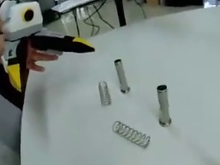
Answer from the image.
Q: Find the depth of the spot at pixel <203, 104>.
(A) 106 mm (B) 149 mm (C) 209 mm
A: C
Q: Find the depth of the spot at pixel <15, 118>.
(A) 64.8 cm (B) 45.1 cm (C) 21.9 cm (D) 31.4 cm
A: D
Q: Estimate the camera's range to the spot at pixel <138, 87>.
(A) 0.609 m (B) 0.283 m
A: B
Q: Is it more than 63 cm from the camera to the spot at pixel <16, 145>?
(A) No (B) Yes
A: A
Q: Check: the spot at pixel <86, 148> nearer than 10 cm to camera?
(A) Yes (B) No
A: B
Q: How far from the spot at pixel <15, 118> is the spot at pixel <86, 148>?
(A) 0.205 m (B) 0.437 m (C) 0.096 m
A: A
